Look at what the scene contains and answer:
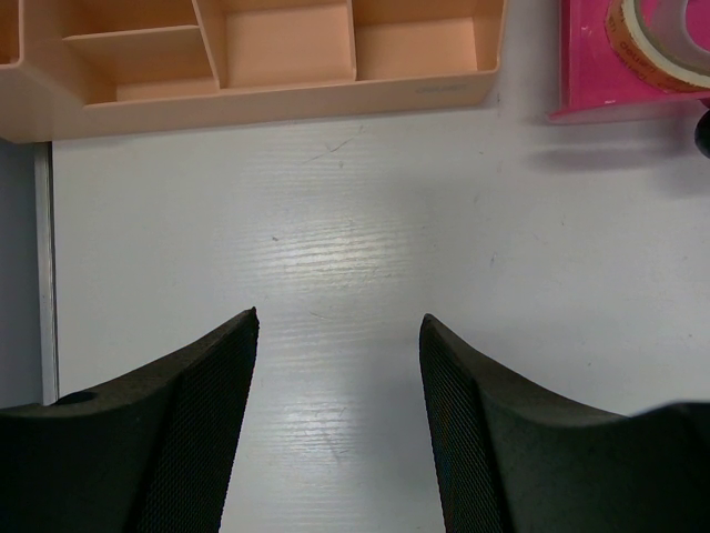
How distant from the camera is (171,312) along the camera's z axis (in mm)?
285

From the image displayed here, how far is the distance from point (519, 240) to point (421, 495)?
0.563ft

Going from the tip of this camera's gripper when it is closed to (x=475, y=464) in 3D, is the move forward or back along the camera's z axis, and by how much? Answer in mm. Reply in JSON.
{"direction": "back", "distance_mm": 70}

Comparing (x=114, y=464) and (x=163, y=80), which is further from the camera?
(x=163, y=80)

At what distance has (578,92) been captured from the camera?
231mm

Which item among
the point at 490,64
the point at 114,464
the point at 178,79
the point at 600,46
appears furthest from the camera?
the point at 178,79

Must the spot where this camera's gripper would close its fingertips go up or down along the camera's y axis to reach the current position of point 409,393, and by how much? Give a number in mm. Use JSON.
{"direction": "down", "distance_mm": 60}

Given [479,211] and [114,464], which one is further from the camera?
[479,211]

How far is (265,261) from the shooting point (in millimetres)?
284

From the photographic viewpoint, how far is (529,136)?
281mm

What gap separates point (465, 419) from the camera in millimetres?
87

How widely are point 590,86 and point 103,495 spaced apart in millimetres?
268

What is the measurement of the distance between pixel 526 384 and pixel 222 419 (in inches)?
2.96

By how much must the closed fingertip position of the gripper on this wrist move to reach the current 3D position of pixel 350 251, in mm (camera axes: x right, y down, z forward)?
(4, -29, 132)

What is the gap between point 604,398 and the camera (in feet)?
0.875

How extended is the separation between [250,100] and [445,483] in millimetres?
233

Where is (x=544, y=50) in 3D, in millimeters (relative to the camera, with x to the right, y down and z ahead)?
(126, -145, 285)

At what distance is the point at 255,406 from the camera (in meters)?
0.277

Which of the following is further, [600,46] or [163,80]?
[163,80]

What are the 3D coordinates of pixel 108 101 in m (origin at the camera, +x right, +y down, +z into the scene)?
(-0.157, -0.107, 0.275)

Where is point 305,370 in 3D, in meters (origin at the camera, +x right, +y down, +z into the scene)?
(-0.031, 0.064, 0.277)

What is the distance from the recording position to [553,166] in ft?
0.915

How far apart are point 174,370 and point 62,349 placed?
251 millimetres

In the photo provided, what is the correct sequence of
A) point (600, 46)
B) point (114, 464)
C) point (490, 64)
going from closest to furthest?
point (114, 464), point (600, 46), point (490, 64)

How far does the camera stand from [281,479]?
273mm

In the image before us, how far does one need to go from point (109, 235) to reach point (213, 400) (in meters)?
0.233

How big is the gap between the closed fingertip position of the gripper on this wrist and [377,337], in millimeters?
132
